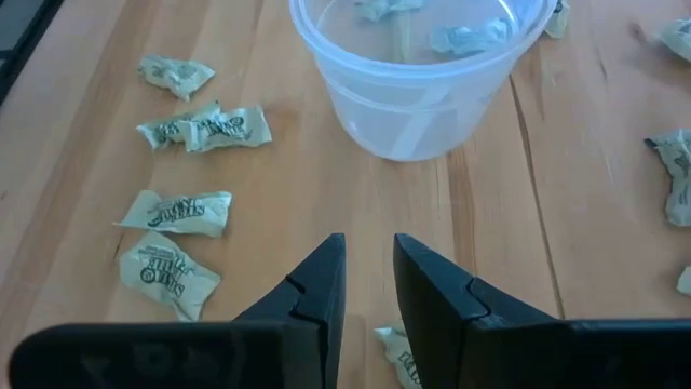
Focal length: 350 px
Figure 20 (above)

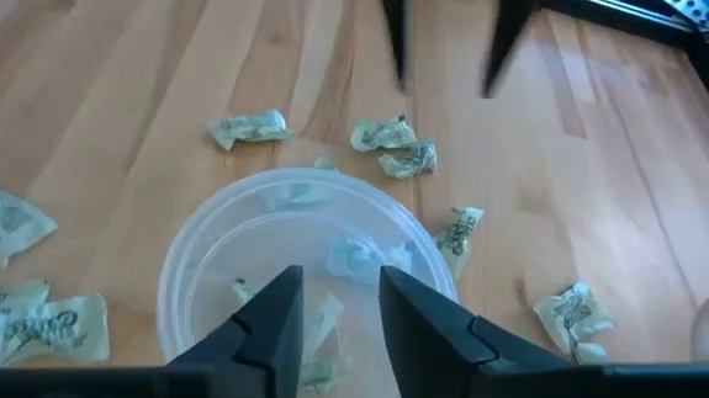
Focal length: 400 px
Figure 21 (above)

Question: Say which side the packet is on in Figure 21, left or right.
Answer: Left.

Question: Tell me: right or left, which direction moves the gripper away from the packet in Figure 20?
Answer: Right.

